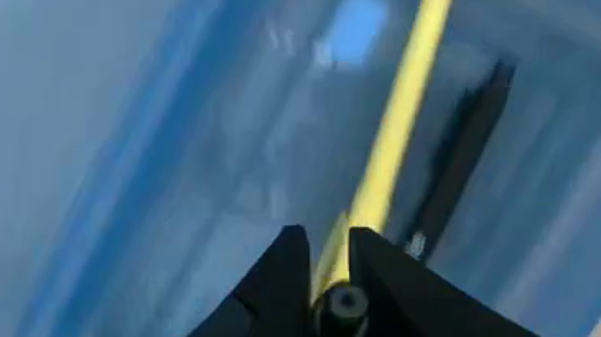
the black pen at (x=461, y=153) distance to camera = 18.2 centimeters
distance between the black pen at (x=461, y=153) and the yellow pencil at (x=397, y=133) = 3.2 centimeters
farther one between pixel (x=582, y=258) and the yellow pencil at (x=397, y=133) = Pixel (x=582, y=258)
pixel (x=41, y=226) camera distance = 20.1 centimeters
